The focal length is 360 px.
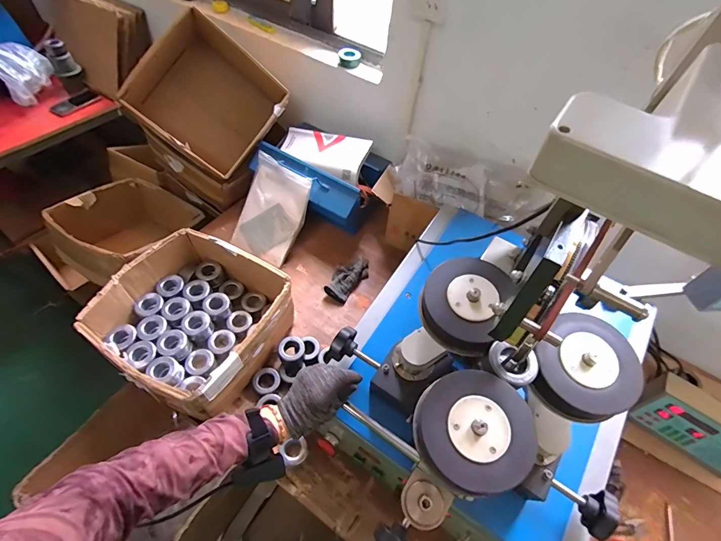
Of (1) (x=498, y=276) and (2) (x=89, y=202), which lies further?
(2) (x=89, y=202)

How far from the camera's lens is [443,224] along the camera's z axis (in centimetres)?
87.0

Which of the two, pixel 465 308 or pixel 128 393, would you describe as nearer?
pixel 465 308

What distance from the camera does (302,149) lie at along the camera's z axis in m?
1.098

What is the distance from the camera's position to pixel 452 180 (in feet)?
3.058

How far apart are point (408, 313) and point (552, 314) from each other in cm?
36.4

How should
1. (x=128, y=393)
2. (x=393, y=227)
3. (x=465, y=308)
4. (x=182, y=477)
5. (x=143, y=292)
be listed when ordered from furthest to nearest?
(x=393, y=227), (x=143, y=292), (x=128, y=393), (x=465, y=308), (x=182, y=477)

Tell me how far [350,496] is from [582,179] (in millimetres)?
745

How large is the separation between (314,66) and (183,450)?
3.477 ft

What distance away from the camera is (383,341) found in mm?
723

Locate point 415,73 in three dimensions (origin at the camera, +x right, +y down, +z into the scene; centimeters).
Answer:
(13.7, -48.9, 89.8)

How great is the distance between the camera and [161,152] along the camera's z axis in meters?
1.110

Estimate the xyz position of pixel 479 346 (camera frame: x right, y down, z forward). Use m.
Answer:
(0.159, 0.102, 0.486)

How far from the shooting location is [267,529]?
122.9 centimetres

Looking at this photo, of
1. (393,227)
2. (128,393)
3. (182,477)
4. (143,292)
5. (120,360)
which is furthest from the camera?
(393,227)

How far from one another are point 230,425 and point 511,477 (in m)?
0.343

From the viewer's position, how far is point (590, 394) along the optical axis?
45.3 cm

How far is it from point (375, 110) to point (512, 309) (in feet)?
2.829

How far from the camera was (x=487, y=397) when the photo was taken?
17.31 inches

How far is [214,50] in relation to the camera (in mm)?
1055

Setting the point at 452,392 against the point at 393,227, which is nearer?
the point at 452,392

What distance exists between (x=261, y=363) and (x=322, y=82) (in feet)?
2.821

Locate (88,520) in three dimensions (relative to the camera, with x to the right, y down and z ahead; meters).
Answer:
(-0.240, 0.220, 0.319)
